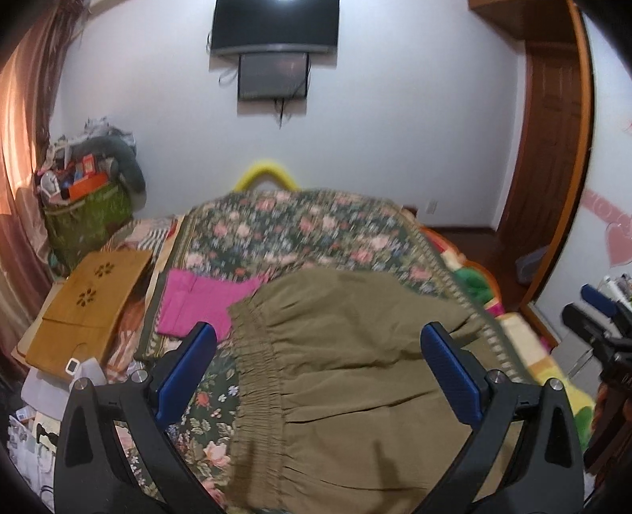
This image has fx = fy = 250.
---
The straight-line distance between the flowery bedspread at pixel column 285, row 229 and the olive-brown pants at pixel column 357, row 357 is forty-nine centimetres.
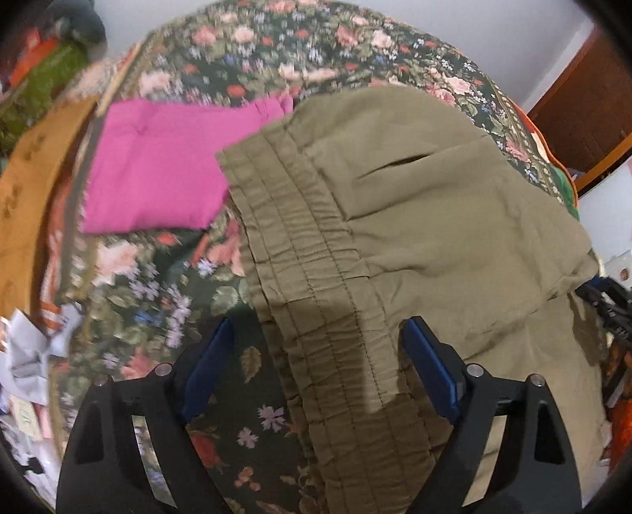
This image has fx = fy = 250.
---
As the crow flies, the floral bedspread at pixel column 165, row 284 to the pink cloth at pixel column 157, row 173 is eleven centimetres.
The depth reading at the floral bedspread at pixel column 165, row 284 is twenty centimetres.
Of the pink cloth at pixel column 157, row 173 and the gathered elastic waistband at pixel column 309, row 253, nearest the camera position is the gathered elastic waistband.
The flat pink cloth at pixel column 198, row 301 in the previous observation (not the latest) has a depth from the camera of forty-eight centimetres.
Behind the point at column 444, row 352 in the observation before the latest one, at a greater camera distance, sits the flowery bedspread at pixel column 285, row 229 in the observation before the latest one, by sixty-five centimetres.
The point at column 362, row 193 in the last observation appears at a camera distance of thirteen centimetres.
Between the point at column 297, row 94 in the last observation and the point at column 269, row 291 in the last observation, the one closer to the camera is the point at column 269, row 291 in the last observation.
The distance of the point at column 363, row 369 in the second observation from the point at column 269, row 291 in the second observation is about six centimetres.
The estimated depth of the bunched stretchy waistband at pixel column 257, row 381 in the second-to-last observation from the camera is twenty-seven centimetres.
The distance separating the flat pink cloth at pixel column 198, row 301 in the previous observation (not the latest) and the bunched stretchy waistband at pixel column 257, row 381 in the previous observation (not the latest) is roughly twenty-eight centimetres.
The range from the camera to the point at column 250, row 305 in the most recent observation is twelve centimetres.
